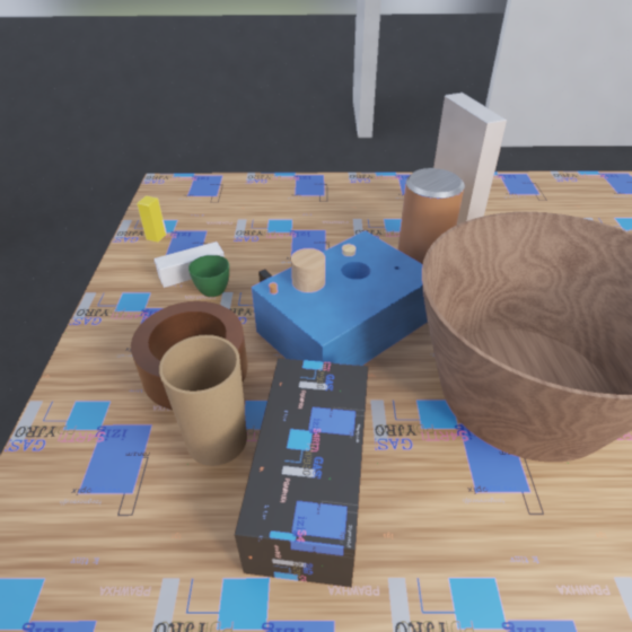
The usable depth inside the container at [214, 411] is 3.8in.
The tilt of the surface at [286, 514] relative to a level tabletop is 0°.
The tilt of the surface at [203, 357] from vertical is 2°.
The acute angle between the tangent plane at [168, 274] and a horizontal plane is 90°.
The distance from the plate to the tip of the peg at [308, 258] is 1.2in.
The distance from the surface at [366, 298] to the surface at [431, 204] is 5.6in.
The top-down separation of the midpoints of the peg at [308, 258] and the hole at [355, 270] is 2.1in.
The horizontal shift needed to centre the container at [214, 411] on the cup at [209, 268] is 8.7in.
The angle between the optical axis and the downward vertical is 48°.
